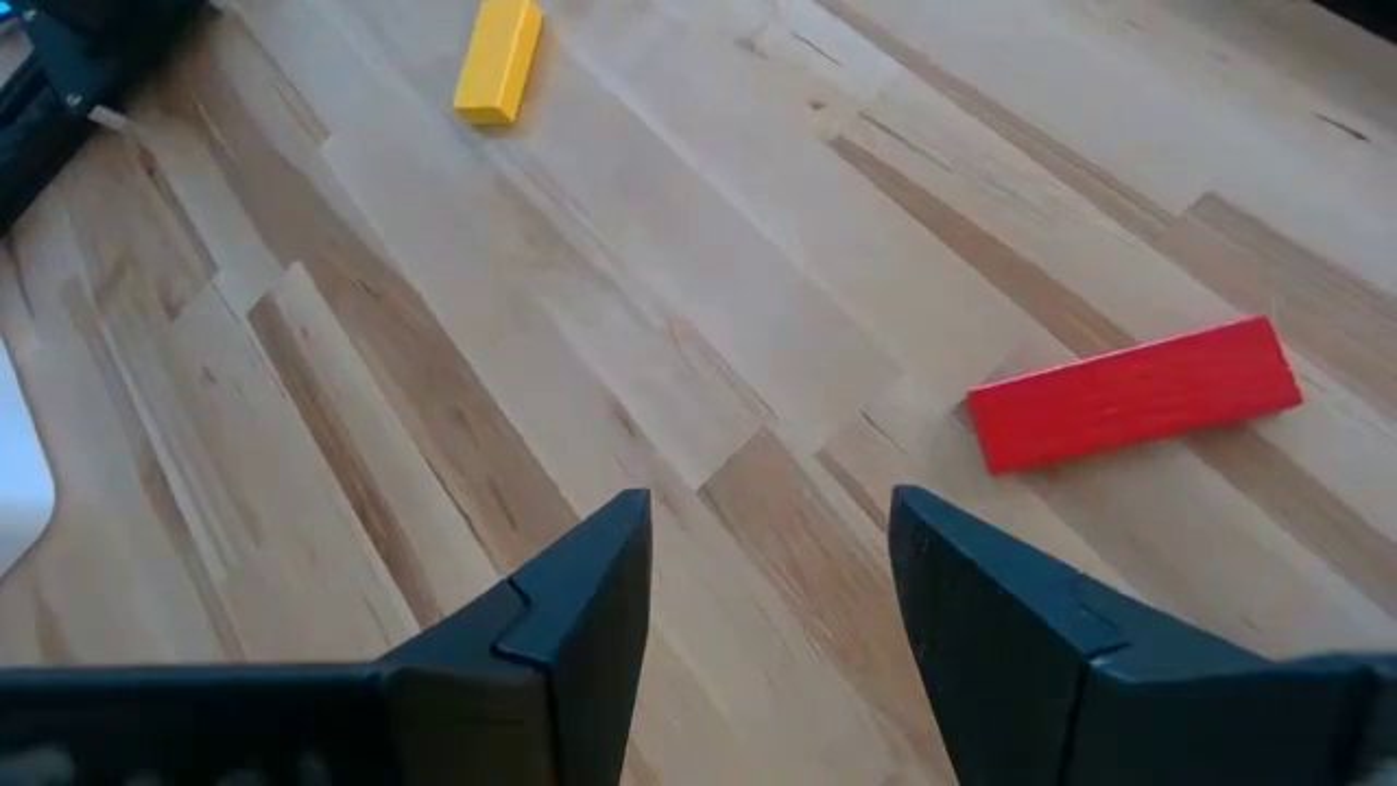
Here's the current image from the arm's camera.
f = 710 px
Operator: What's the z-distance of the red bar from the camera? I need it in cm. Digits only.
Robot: 22
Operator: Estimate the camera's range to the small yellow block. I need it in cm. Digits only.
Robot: 34
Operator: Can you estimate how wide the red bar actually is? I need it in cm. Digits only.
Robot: 3
